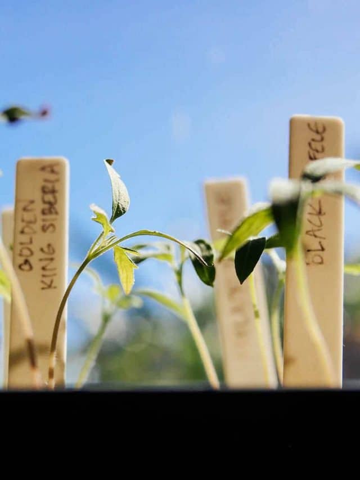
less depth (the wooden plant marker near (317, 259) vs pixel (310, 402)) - Pixel (310, 402).
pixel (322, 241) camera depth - 29.4 cm.
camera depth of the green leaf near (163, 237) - 26.5 cm.
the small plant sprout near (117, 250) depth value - 28.7 cm.
